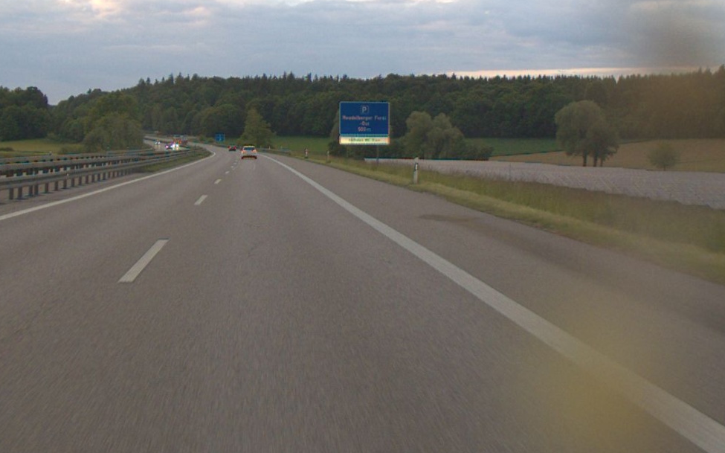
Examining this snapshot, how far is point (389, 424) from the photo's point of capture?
6669 mm

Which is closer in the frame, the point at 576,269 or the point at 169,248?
the point at 576,269

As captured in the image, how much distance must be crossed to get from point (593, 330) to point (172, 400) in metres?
4.27

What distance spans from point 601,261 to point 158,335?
8.21 metres

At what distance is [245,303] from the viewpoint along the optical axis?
11677mm

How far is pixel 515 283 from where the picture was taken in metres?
13.7

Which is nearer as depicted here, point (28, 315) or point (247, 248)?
point (28, 315)

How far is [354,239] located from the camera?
1936 centimetres

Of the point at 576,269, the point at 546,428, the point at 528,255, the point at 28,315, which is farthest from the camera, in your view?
the point at 528,255

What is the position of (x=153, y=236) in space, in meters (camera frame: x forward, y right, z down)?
(19.88, -3.47, 0.17)

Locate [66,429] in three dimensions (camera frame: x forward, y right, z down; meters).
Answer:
(6.46, -1.59, 1.04)

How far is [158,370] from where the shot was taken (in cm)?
820

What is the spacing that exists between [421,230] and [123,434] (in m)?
15.3

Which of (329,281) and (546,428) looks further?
(329,281)

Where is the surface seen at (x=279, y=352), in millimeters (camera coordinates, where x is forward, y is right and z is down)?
(8912, -616, 881)

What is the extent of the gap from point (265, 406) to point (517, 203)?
2266 centimetres

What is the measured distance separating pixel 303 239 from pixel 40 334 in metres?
9.82

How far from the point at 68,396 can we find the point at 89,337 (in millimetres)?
2203

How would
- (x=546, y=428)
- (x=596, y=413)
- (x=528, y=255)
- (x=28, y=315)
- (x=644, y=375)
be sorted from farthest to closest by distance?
(x=528, y=255) > (x=28, y=315) > (x=644, y=375) > (x=596, y=413) > (x=546, y=428)

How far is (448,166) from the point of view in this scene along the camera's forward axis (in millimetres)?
48355

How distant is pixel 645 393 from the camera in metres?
7.71

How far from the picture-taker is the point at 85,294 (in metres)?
12.2

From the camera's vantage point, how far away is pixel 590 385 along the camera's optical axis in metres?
7.94
